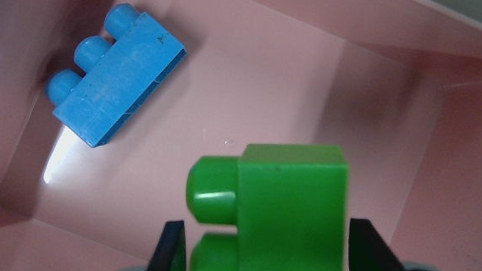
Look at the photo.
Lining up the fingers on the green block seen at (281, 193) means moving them 0.4 centimetres right and 2.4 centimetres up.
